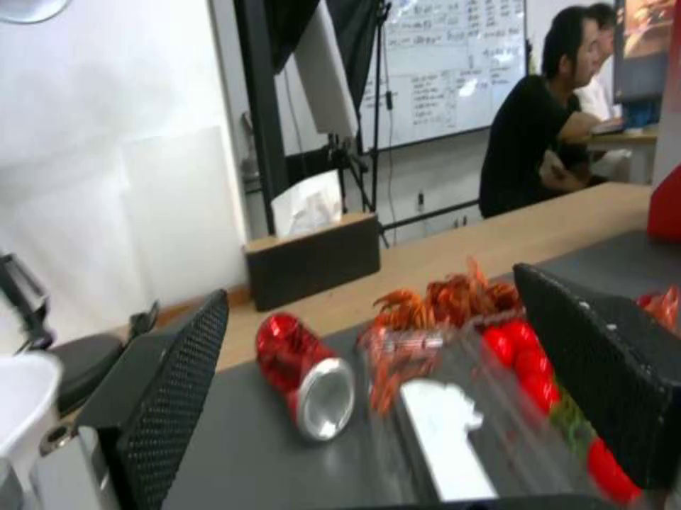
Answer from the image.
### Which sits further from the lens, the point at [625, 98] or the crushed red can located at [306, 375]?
Out of the crushed red can located at [306, 375] and the point at [625, 98], the one further from the camera is the point at [625, 98].

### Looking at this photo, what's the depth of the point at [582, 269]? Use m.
The camera is separated from the point at [582, 269] by 0.51 m.

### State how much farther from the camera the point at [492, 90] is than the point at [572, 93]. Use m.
The point at [492, 90] is farther from the camera than the point at [572, 93] by 1.18 m.

